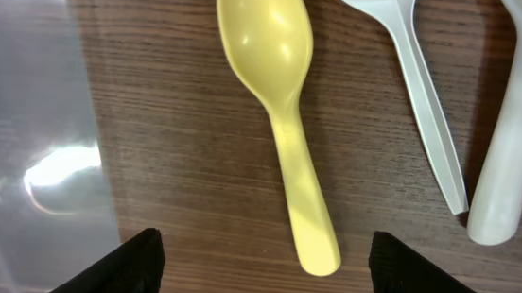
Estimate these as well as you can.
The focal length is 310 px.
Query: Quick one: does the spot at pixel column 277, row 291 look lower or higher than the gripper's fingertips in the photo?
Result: Lower.
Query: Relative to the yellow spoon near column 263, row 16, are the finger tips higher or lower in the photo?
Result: Lower.
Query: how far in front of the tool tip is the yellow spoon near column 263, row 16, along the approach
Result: 0.045 m forward.
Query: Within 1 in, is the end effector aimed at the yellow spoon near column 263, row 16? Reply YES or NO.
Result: NO.
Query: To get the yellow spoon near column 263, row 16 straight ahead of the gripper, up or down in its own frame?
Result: Up.
